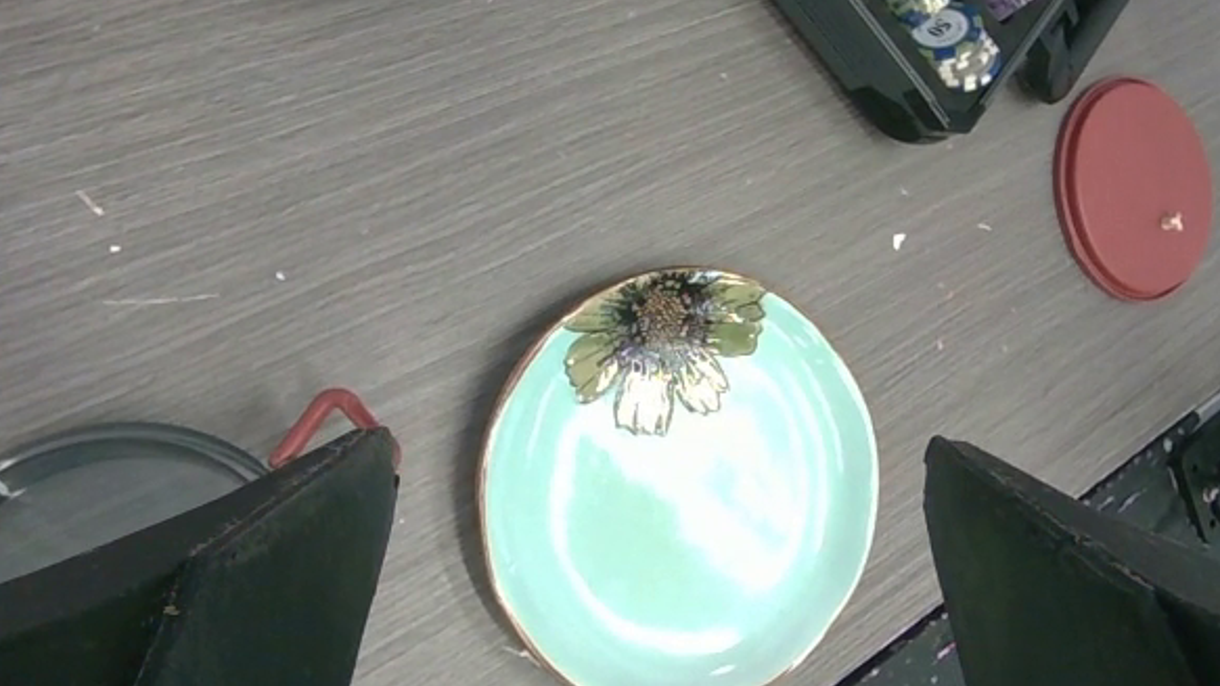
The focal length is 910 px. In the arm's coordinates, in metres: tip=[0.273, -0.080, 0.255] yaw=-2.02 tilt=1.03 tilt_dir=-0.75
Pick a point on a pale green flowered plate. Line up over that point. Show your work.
Pale green flowered plate: pixel (681, 479)
Going straight down, the gripper lands at: (398, 431)
Error right in the picture ≈ 0.127 m
Error up in the picture ≈ -0.023 m
Picture right, in the arm's axes = (cos(yaw), sin(yaw)) = (cos(-2.02), sin(-2.02)) = (-0.434, -0.901)
Picture up, in the arm's axes = (-sin(yaw), cos(yaw)) = (0.901, -0.434)
Move = error right * picture right + error up * picture up = 0.127 * (-0.434, -0.901) + (-0.023) * (0.901, -0.434) = (-0.076, -0.104) m
New position = tip + move = (0.273, -0.080) + (-0.076, -0.104) = (0.197, -0.184) m
Distance to move = sqrt((-0.076)^2 + (-0.104)^2) = 0.129 m
Lined up already (within 0.02 m)? 0.129 >= 0.02, so no
